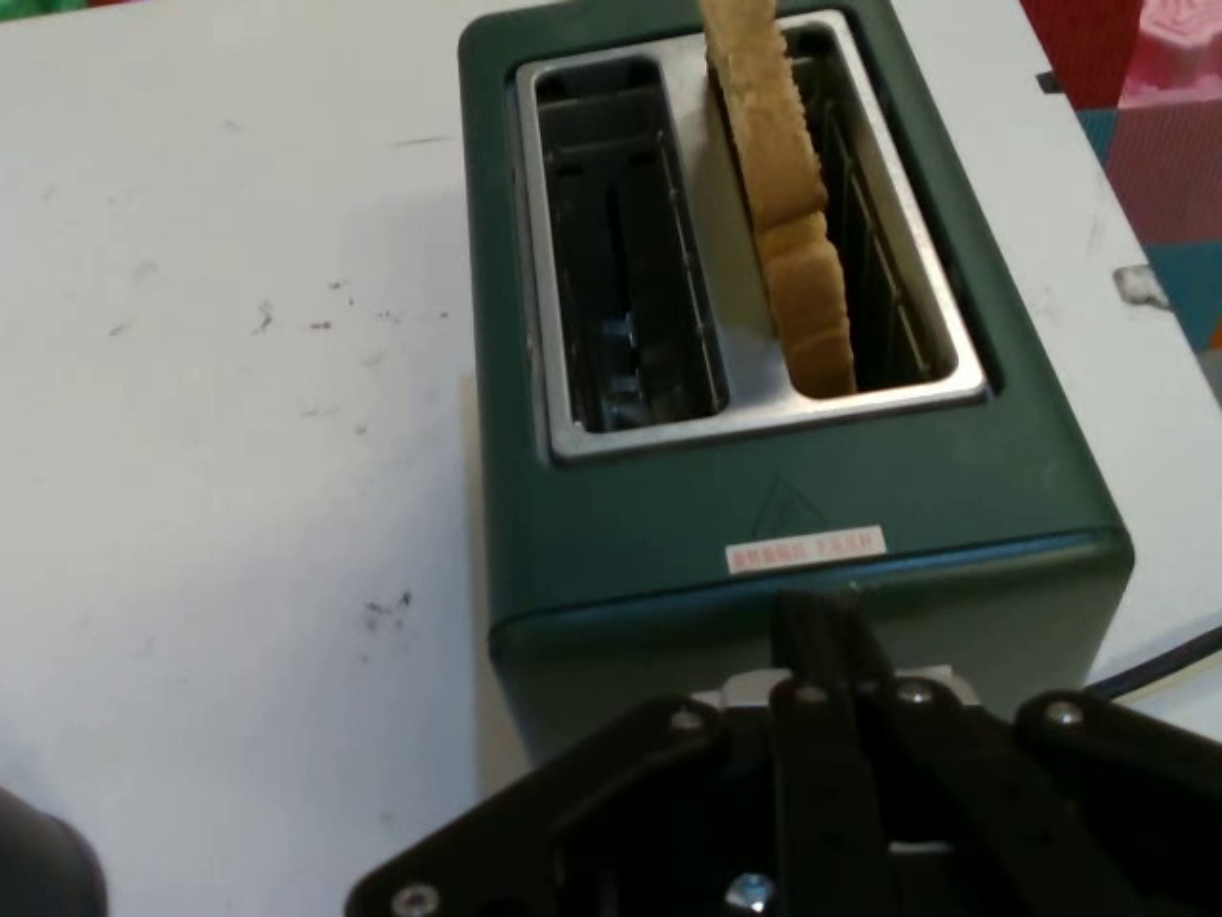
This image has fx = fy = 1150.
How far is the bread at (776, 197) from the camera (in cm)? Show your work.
Physical size ≈ 1.7 cm
Opposite edges: (746, 205), (824, 186)
Size in pixels = √((824 - 746)² + (205 - 186)²) = 80 px
Depth = focal length × physical size / size in pixels = 1150 × 1.7 / 80 = 24.4 cm
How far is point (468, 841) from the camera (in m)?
0.11
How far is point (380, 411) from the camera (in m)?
0.49
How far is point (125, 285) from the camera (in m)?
0.55
